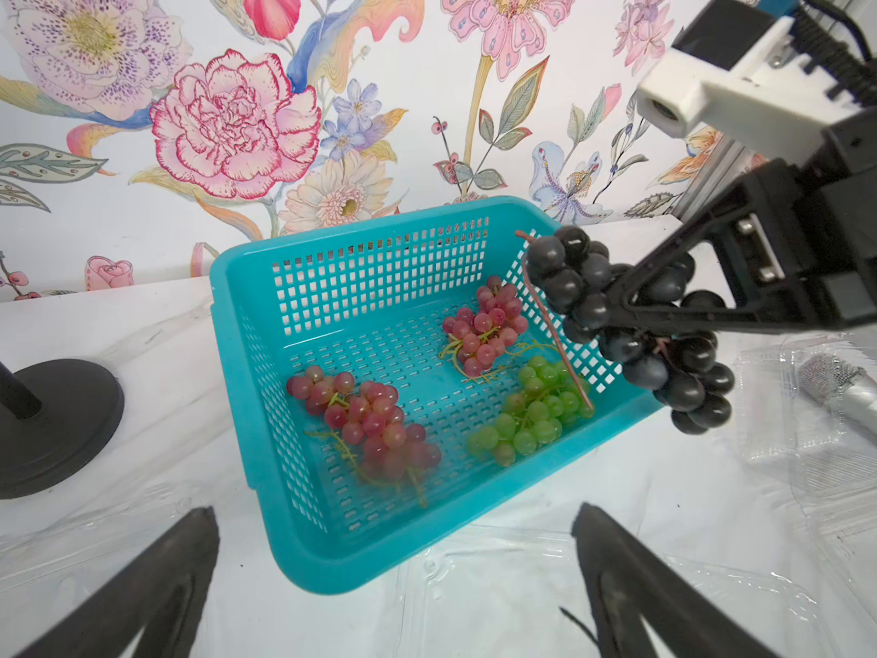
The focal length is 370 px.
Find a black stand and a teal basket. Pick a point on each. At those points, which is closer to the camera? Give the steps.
Black stand: pixel (35, 428), depth ≈ 28.3 cm
Teal basket: pixel (342, 298), depth ≈ 37.9 cm
Depths: 28.3 < 37.9
Answer: black stand
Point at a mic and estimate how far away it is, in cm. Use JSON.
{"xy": [835, 382], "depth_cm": 38.9}
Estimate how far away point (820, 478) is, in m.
0.351
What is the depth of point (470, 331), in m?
0.380
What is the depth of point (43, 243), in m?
0.367
